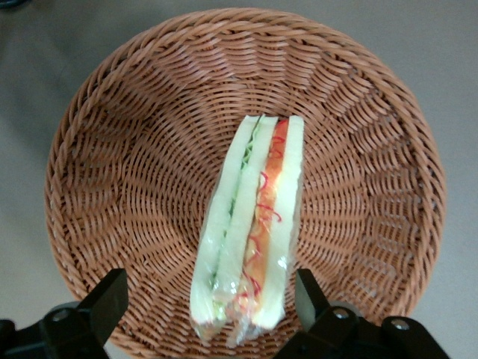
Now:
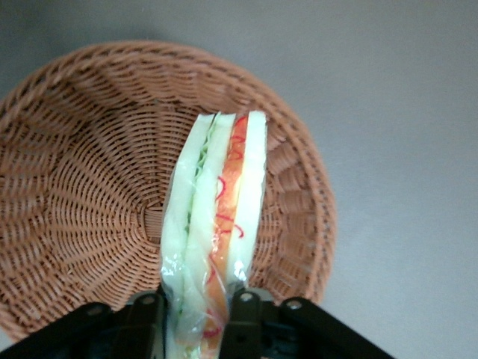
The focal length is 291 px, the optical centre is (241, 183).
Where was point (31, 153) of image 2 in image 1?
[108, 140]
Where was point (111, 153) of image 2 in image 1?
[187, 137]
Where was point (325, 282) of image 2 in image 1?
[431, 268]
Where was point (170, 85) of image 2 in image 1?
[254, 58]
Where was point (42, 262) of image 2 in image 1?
[119, 253]
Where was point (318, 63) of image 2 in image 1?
[411, 26]
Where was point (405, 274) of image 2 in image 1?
out of view
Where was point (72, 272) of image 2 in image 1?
[148, 263]
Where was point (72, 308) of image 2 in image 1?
[151, 299]
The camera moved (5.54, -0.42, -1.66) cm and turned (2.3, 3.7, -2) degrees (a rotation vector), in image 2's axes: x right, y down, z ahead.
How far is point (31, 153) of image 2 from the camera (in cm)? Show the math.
Same point in image 1: (108, 140)
Lens distortion: small
Without the rotation = (108, 140) rotated by (-2.3, -3.7, 2) degrees = (87, 146)
Parallax in x = 87 - 31 = 56 px
Pixels from centre = 87 - 241 = -154 px
Depth = (focal length * move right - pixels from centre * move ahead) / parallax = (291 * 5.54 - (-154) * (-1.66)) / 56 = (1612.14 - 255.64) / 56 = 1356.5 / 56 = 24.2 cm
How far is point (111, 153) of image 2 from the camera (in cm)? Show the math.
Same point in image 1: (187, 137)
Lens distortion: small
Without the rotation = (187, 137) rotated by (-2.3, -3.7, 2) degrees = (169, 146)
Parallax in x = 169 - 111 = 58 px
Pixels from centre = 169 - 241 = -72 px
Depth = (focal length * move right - pixels from centre * move ahead) / parallax = (291 * 5.54 - (-72) * (-1.66)) / 58 = (1612.14 - 119.52) / 58 = 1492.62 / 58 = 25.7 cm
